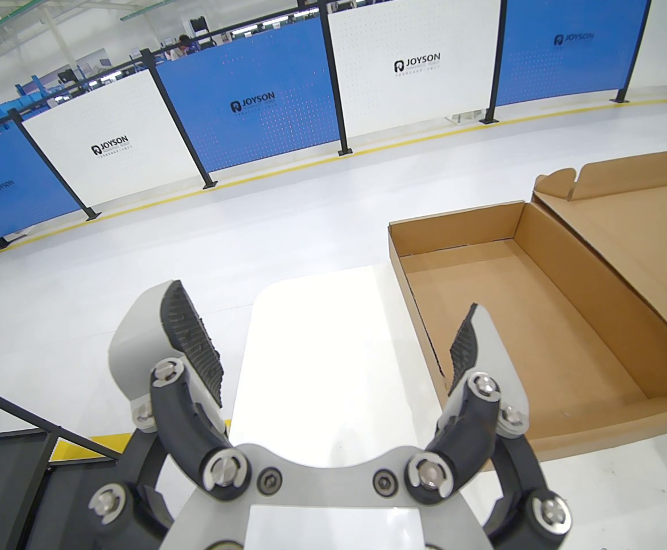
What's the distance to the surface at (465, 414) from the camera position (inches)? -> I'd say 3.1 in.
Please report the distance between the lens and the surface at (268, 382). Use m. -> Roughly 0.334 m from the viewpoint.
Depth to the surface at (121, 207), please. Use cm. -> Around 274.5 cm.
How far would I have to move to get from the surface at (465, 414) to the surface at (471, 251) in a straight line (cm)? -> 41.3 cm or so.
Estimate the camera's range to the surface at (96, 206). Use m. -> 2.764 m, roughly.
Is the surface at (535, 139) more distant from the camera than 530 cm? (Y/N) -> N
